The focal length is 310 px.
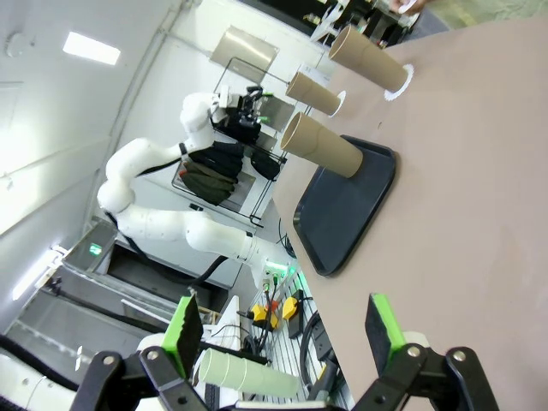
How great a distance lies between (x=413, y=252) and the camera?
38.0 cm

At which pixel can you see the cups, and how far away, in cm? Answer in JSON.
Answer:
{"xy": [321, 144], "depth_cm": 58.0}

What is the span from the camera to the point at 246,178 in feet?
14.807

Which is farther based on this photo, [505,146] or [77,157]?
[77,157]

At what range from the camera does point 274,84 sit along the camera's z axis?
4063mm

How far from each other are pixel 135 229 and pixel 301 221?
0.564m

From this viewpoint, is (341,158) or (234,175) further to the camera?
(234,175)

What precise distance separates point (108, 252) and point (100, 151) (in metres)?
1.479

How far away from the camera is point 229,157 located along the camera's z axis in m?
4.120

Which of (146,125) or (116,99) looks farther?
(146,125)

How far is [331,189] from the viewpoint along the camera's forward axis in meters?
0.701

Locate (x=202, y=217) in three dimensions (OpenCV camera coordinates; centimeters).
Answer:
(-24.3, 0.5, 102.7)

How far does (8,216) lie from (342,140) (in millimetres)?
2965

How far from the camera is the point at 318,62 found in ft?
13.122

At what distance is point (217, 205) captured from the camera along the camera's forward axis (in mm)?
4518

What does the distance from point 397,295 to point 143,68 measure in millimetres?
4226

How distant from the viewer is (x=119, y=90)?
10.951 ft

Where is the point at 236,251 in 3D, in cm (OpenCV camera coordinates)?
(-13.0, 12.2, 105.4)
